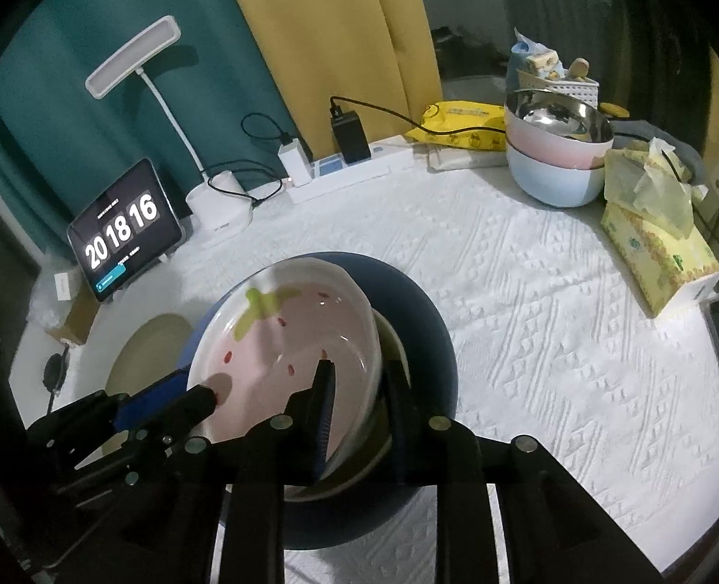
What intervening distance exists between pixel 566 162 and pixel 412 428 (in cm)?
24.4

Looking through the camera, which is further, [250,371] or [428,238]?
[428,238]

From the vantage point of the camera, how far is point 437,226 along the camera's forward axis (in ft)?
0.924

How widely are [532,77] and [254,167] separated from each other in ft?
1.472

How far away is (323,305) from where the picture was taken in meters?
0.152

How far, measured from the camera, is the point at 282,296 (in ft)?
0.522

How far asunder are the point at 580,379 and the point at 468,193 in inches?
9.15

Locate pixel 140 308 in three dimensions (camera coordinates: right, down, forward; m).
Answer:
(-0.346, 0.026, 0.355)

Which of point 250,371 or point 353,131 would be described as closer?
point 250,371

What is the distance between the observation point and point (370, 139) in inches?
15.57

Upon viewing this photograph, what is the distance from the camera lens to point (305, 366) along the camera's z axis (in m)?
0.160

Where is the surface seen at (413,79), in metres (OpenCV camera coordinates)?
(0.076, -0.297, 0.315)

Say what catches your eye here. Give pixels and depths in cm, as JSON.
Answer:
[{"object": "dark blue bowl", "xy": [424, 324], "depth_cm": 12.9}, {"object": "cream bowl", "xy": [390, 346], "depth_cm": 12.5}]

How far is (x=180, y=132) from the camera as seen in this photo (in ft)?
1.022

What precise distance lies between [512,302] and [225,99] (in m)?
0.459

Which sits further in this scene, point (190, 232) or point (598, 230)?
point (190, 232)

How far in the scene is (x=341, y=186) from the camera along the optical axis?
1.240 ft

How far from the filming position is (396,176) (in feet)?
1.186
